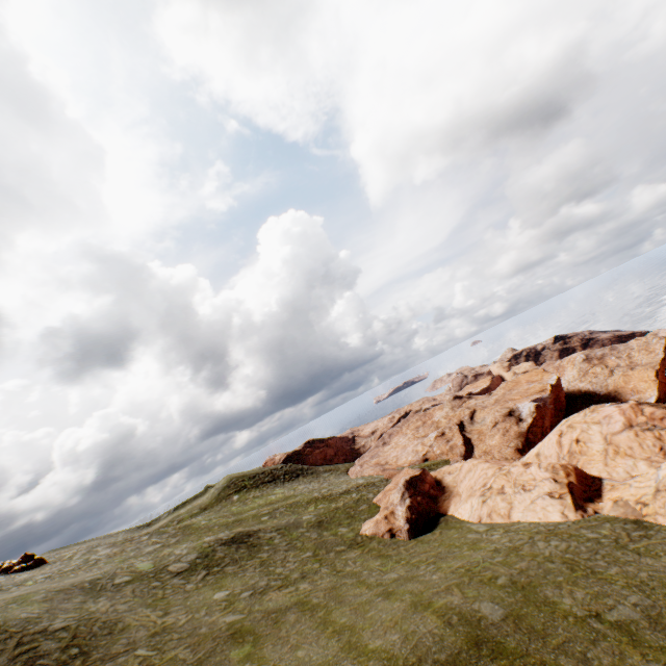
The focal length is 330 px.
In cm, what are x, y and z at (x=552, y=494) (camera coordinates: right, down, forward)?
(1419, 1049, 2158)

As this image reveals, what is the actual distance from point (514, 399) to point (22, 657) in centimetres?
5974

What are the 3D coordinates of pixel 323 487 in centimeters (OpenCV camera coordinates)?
(-143, 2236, 4819)

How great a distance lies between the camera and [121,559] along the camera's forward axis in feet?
98.3

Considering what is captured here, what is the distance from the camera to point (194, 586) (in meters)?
20.3

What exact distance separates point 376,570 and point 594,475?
59.1 feet

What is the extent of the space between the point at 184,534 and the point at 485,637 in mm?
34361

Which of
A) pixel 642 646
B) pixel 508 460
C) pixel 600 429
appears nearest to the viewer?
pixel 642 646

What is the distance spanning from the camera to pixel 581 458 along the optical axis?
26453mm

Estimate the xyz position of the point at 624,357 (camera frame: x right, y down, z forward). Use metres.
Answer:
(54.48, 4.56, 62.16)

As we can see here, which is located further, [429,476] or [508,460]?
[508,460]

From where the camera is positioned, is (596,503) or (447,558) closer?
(447,558)

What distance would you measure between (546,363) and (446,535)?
224 ft

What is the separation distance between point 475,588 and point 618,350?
237 feet

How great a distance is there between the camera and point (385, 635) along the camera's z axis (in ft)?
39.4

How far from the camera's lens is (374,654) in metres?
11.1

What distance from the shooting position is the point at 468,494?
2830cm

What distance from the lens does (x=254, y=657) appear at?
1296 centimetres

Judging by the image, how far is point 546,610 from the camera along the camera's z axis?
1177cm

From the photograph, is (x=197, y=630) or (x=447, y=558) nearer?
(x=197, y=630)

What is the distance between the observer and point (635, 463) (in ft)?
76.3

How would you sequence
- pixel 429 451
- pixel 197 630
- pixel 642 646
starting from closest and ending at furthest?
pixel 642 646
pixel 197 630
pixel 429 451

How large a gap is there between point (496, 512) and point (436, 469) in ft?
62.6
